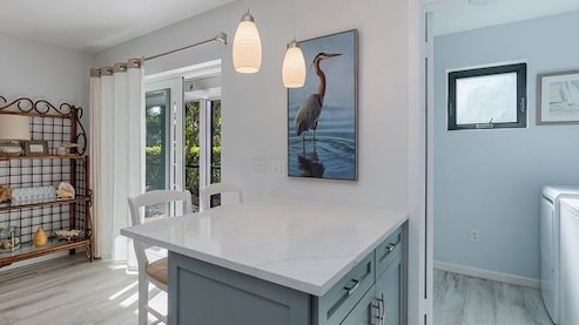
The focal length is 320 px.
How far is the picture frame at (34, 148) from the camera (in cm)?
336.1
